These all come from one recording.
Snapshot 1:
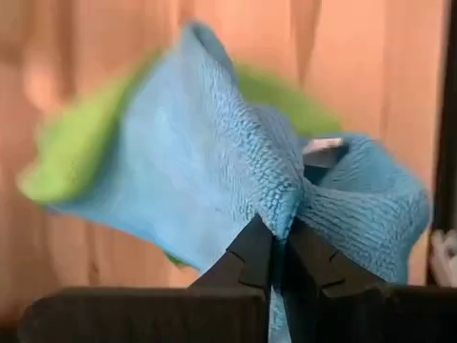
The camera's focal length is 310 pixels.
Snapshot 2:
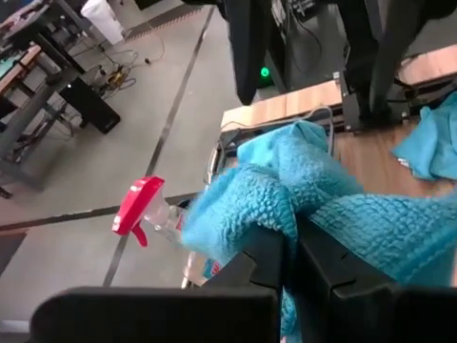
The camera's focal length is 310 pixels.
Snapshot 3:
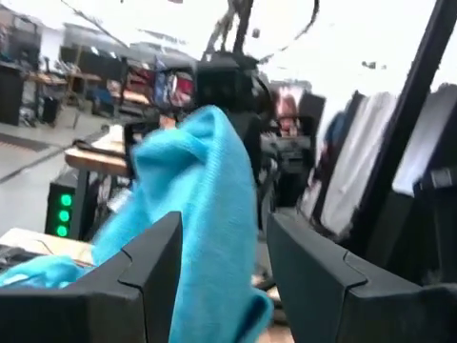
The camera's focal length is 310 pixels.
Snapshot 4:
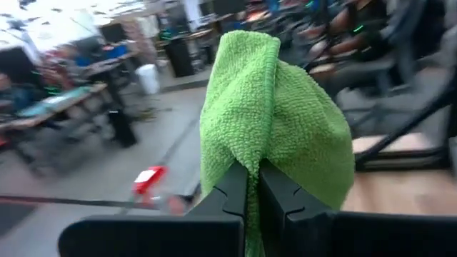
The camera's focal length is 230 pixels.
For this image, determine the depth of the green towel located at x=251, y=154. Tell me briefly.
0.10 metres from the camera.
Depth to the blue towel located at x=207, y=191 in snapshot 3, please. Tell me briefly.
0.17 metres from the camera.
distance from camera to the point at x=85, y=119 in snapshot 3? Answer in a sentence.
The camera is 5.35 metres from the point at x=85, y=119 in snapshot 3.
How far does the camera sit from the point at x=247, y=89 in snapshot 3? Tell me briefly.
About 0.32 metres from the camera.
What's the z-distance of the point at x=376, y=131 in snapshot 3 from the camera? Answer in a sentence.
It's roughly 3.48 metres from the lens.
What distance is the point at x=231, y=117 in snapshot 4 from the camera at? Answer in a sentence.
It's roughly 0.10 metres from the lens.
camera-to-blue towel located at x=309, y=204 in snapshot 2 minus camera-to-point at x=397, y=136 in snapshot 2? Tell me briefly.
About -0.48 metres.
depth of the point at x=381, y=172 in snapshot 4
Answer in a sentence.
It's 0.68 metres away.
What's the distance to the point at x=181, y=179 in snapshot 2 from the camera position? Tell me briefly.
Maybe 2.28 metres.
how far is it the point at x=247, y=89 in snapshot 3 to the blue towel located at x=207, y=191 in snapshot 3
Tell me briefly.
About 0.18 metres apart.
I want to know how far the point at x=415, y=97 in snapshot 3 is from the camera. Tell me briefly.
About 0.59 metres from the camera.
